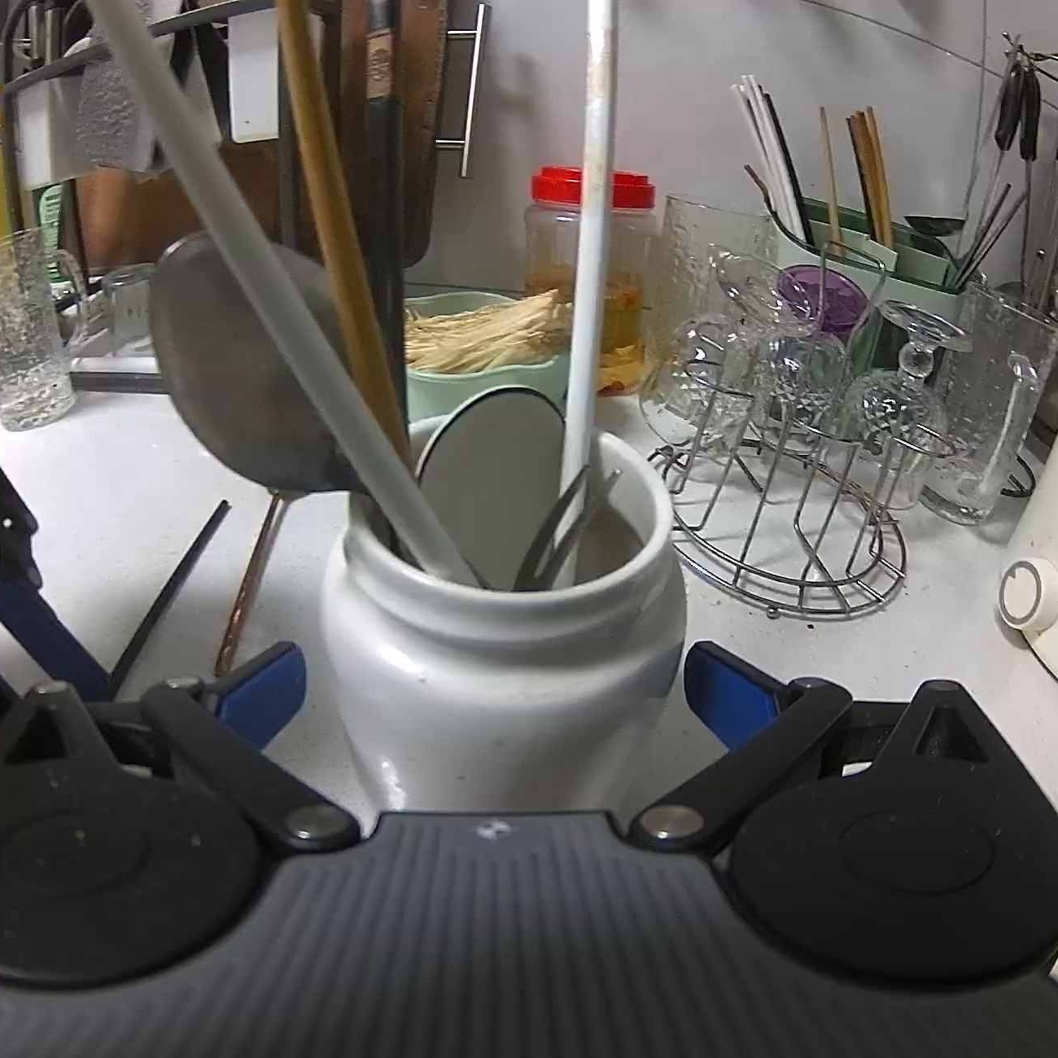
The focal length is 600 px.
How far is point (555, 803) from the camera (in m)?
0.108
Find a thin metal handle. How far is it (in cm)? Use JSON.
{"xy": [475, 34], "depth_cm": 36.2}
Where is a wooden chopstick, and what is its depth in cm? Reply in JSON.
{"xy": [828, 152], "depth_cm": 34.9}
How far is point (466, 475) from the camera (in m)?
0.121
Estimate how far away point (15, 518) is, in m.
0.171
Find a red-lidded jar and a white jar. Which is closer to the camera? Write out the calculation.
Red-lidded jar: at (552, 222), depth ~ 39.3 cm
White jar: at (475, 699), depth ~ 9.2 cm
Depths: 9.2 < 39.3
Closer to the camera: white jar
